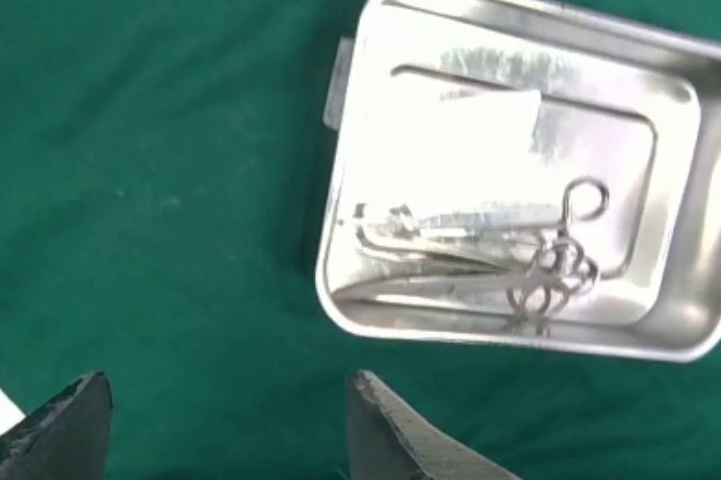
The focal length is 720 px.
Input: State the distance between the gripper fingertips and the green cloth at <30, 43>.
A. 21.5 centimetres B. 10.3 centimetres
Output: A. 21.5 centimetres
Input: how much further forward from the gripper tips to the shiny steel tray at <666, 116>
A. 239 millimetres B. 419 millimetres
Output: A. 239 millimetres
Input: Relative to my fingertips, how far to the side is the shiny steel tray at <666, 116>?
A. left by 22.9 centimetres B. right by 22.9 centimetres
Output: B. right by 22.9 centimetres
